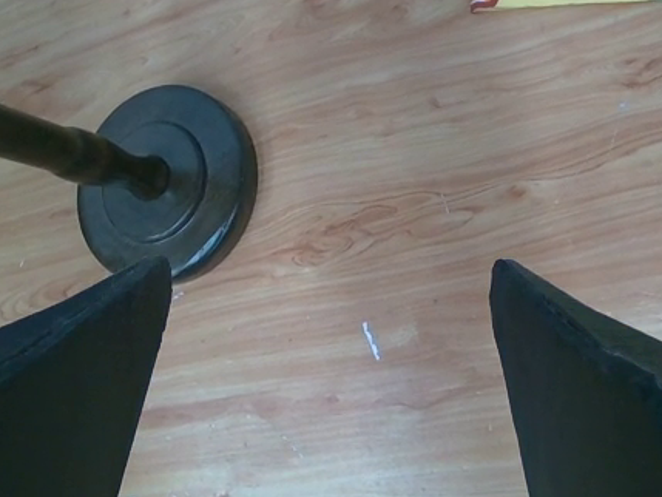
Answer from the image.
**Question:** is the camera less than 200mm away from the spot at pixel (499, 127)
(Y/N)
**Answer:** N.

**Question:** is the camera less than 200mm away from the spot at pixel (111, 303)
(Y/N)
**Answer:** Y.

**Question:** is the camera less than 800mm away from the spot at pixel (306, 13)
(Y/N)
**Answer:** Y.

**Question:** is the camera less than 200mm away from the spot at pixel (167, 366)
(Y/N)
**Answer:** N.

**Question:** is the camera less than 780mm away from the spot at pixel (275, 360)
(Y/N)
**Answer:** Y.

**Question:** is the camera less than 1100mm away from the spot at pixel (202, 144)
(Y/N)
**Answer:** Y.

